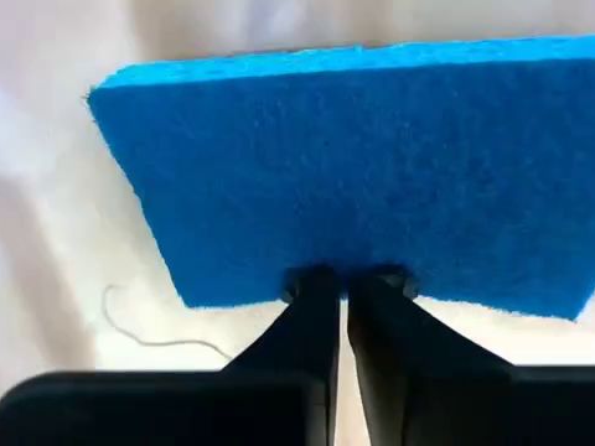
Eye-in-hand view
The image puts the surface at [184, 203] at a depth of 10 centimetres.
Seen from the camera, the surface at [453, 139] lies at a depth of 9 centimetres.
Seen from the camera, the surface at [246, 297] lies at a depth of 12 centimetres.
Measured from the camera, the surface at [136, 32] is 10 centimetres away.
Between the surface at [166, 397] and the surface at [562, 219], the one lying at greater depth is the surface at [562, 219].
The z-distance from the camera to the surface at [467, 316] is 12 centimetres.
Taking depth into account, the surface at [136, 32] and the surface at [453, 139] are 8 centimetres apart.
